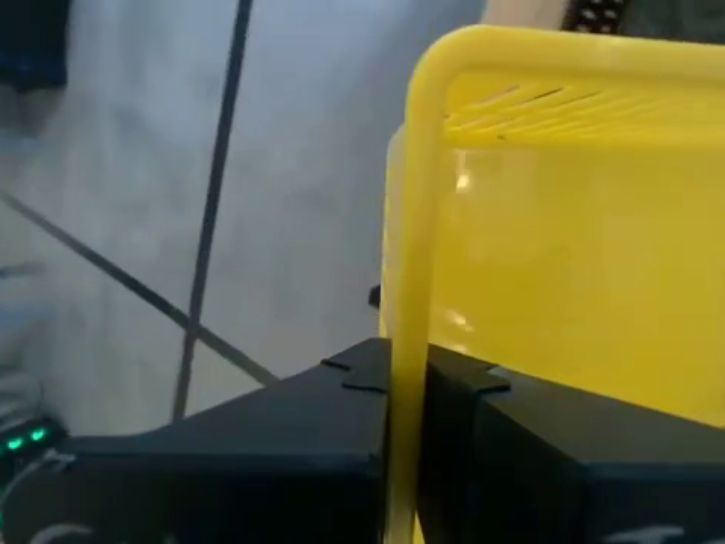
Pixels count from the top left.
Please tell me the depth of the point at column 35, row 312 as seen from the camera. Measure in feet.
=> 8.4 ft
I'm trying to tell which is farther from the camera, the point at column 387, row 115 or the point at column 147, row 419.
=> the point at column 147, row 419
I need to know: is the point at column 150, row 145 nearer the camera than the point at column 80, row 247 is?
=> yes
From where the camera stands, is the point at column 414, row 44 or the point at column 15, row 372 closer?
=> the point at column 414, row 44
So how far is the point at column 15, row 372 from the point at column 387, row 115? Measure in feet.
=> 9.1 ft
How far does the point at column 150, row 145 sit from the point at column 147, row 419? Measure in feet.
=> 4.1 ft
